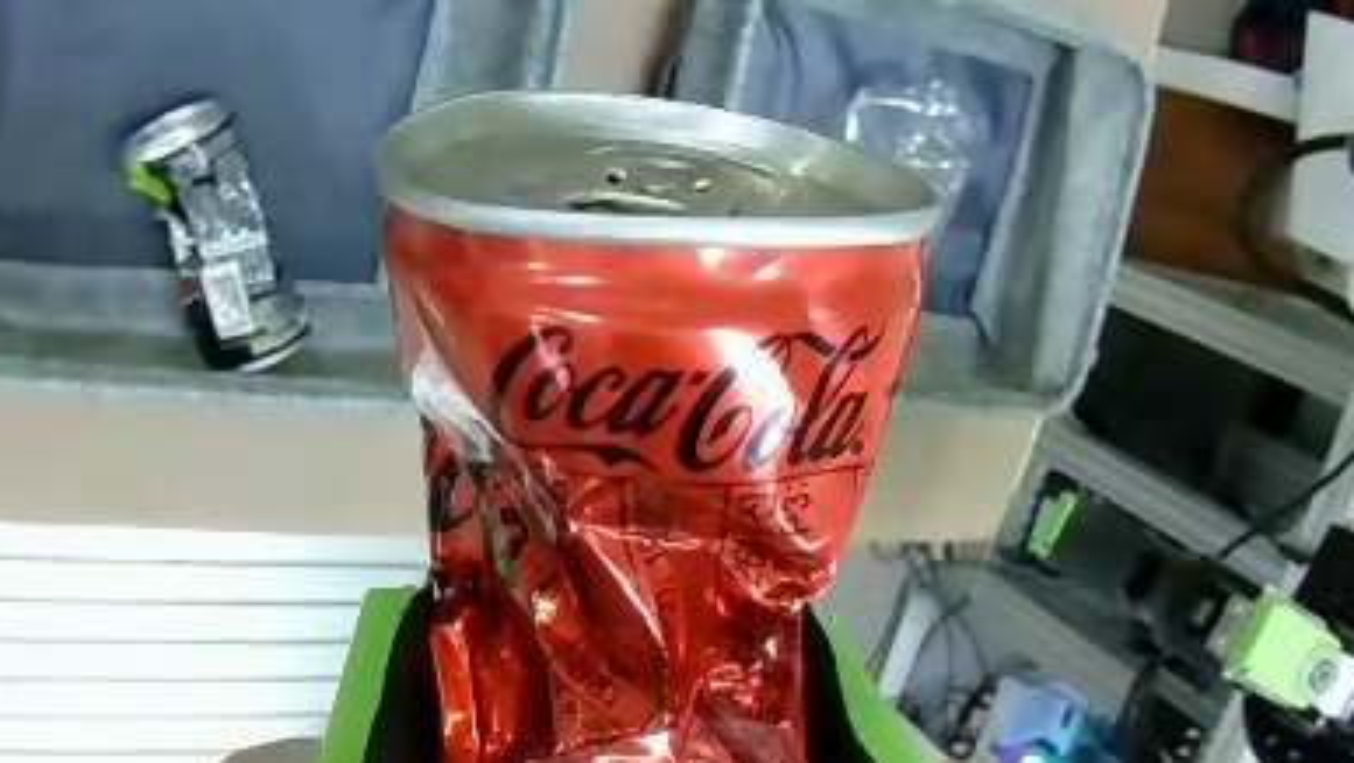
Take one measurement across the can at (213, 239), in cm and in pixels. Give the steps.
Physical span ~ 11.7 cm
Opposite edges: (166, 115), (263, 370)
Span in the image = sqrt((263 - 166)**2 + (370 - 115)**2) = 273 px
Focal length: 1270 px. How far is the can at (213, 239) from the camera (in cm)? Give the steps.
Depth = focal length * physical span / span in the image = 1270 * 11.7 / 273 = 54.4 cm
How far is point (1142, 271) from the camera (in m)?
1.81
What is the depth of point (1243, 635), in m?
0.30
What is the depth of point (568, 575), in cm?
12.0
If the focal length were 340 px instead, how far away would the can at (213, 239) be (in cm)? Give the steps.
Depth = focal length * physical span / span in the image = 340 * 11.7 / 273 = 14.6 cm
